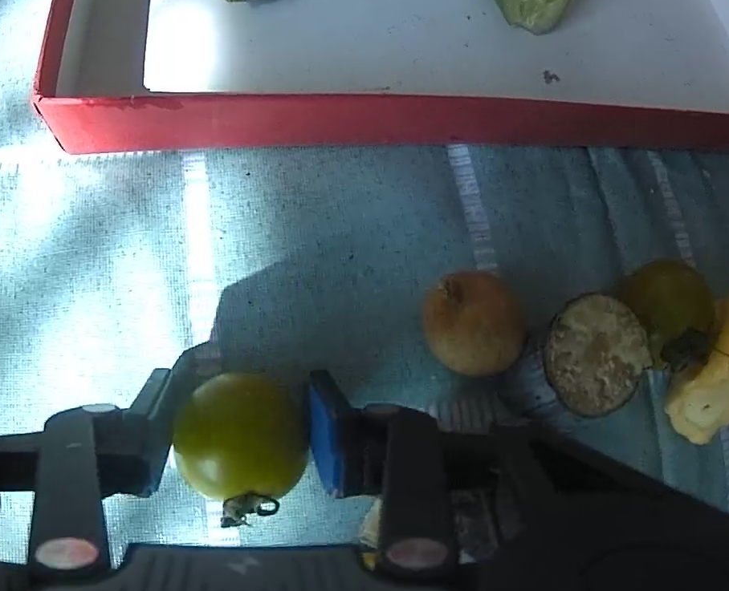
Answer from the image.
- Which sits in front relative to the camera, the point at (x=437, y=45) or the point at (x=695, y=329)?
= point at (x=695, y=329)
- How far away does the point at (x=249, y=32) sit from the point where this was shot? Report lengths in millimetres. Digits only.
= 204
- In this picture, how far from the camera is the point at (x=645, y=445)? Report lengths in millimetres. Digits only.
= 183
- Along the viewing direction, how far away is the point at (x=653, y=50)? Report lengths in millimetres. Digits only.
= 233
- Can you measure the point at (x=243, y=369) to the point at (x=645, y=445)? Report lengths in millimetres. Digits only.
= 136
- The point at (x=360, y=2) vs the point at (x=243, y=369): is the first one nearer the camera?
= no
